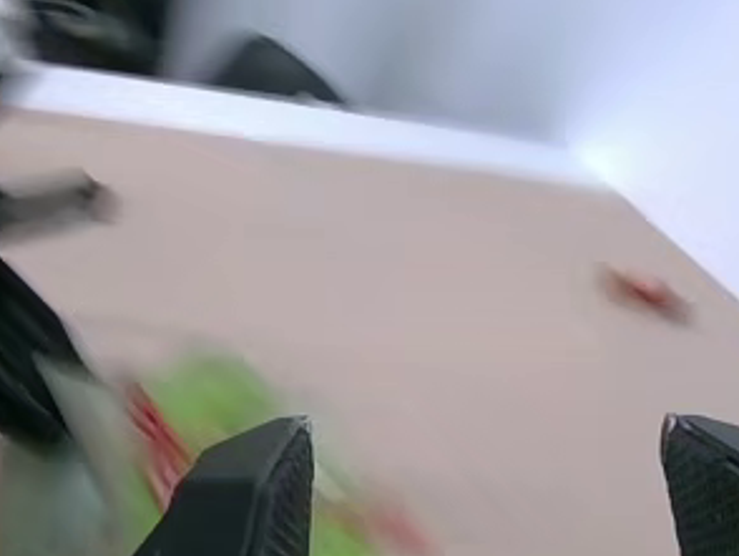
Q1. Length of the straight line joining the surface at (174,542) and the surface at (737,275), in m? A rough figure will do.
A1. Around 0.83m.

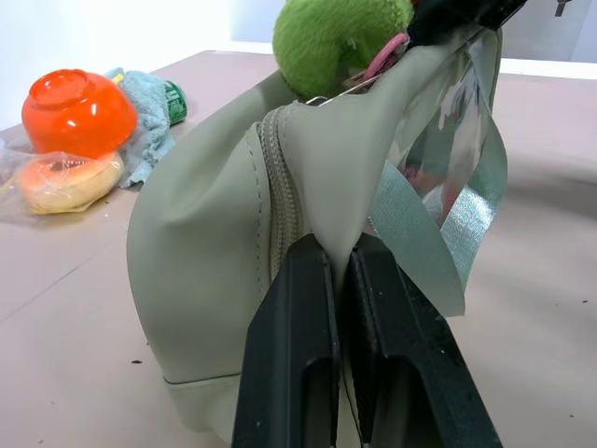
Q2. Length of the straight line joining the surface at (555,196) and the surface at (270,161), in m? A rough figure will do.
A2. Around 0.31m.

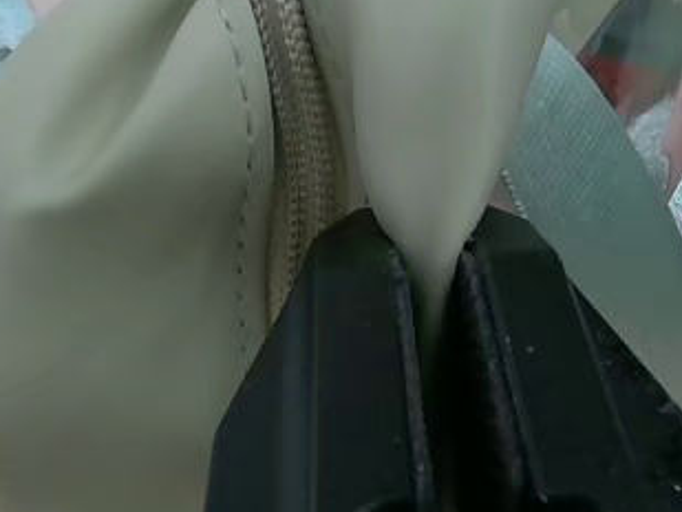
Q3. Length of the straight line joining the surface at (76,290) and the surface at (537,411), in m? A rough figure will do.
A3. Around 0.06m.

